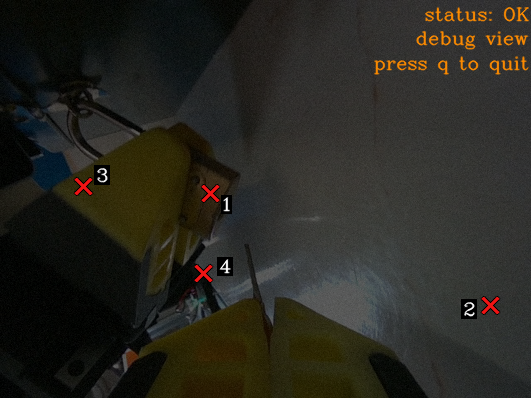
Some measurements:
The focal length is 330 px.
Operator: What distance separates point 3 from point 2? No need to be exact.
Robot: 0.11 m
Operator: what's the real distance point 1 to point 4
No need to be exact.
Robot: 0.31 m
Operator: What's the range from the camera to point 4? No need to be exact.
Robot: 0.41 m
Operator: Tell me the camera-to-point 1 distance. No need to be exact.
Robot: 0.11 m
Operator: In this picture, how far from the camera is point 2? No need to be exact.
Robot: 0.06 m
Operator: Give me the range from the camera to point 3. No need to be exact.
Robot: 0.10 m
